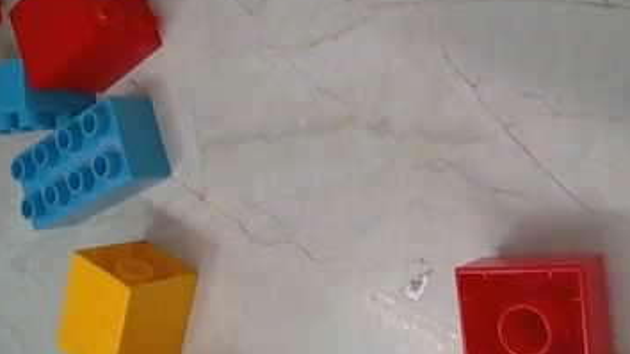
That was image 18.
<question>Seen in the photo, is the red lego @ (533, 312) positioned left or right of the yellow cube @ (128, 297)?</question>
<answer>right</answer>
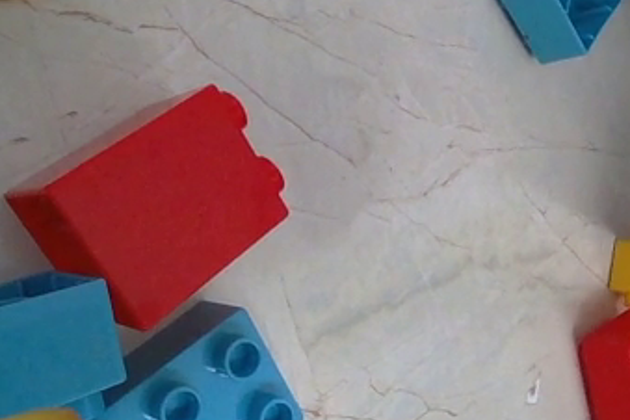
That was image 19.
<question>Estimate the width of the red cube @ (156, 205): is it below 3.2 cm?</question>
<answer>no</answer>
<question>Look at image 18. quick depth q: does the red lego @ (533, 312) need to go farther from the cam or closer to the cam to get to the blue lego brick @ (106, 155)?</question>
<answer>farther</answer>
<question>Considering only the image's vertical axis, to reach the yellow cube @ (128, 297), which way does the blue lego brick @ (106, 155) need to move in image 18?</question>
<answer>down</answer>
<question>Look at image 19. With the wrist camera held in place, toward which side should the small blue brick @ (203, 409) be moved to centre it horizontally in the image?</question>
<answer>right</answer>
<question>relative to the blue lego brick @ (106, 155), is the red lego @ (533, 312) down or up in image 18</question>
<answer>down</answer>
